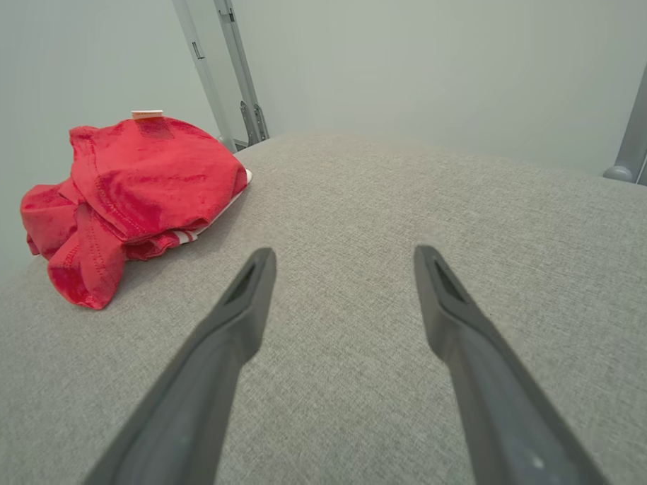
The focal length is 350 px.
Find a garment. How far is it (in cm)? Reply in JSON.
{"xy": [157, 179], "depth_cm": 27.3}
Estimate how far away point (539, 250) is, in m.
0.221
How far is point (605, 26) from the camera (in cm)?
45.8
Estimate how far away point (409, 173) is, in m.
0.335
